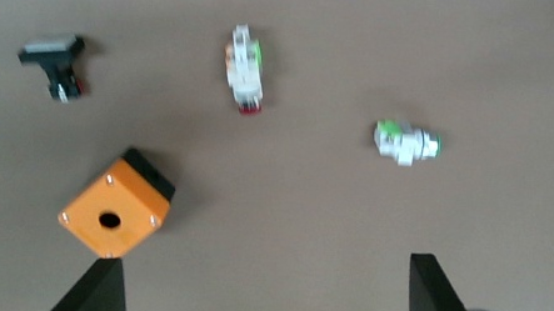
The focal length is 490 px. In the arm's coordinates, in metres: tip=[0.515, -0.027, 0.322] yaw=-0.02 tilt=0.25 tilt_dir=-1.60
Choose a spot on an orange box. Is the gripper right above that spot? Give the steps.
Orange box: at (125, 204)
Where the gripper would land: (289, 33)
Gap right in the image ≈ -0.160 m
Gap up in the image ≈ -0.148 m
Image right, in the arm's axes = (cos(yaw), sin(yaw)) = (cos(-0.02), sin(-0.02)) = (1.000, -0.020)
Image up, in the arm's axes = (-sin(yaw), cos(yaw)) = (0.020, 1.000)
Move = gap right × image right + gap up × image up = -0.160 × (1.000, -0.020) + (-0.148) × (0.020, 1.000) = (-0.163, -0.145) m
New position = tip + move = (0.515, -0.027) + (-0.163, -0.145) = (0.352, -0.172) m
Distance to move = √((-0.163)² + (-0.145)²) = 0.218 m
Lined up (within 0.02 m)? 0.218 ≥ 0.02, so no
